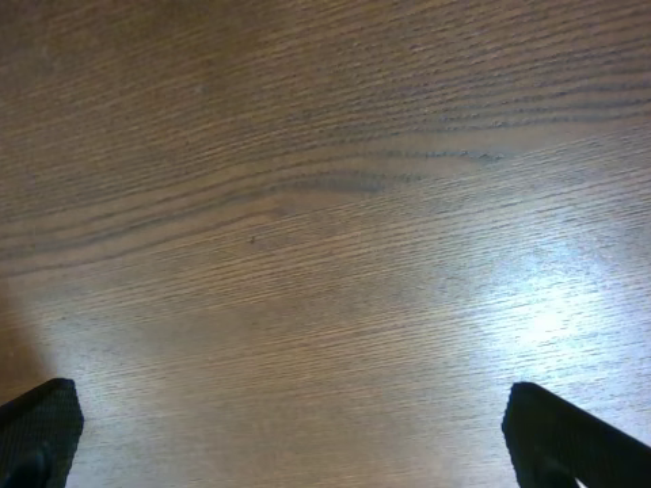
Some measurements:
Estimate the distance from the camera to pixel (581, 159). Answer in millimeters. Tell me briefly.
Pixel (581, 159) has a depth from the camera of 194 millimetres.

Is it more than 120 millimetres from the camera to pixel (44, 236)? Answer yes or no.
Yes.

Check: pixel (464, 304) nearer than 400 millimetres to camera? Answer yes or no.
Yes.

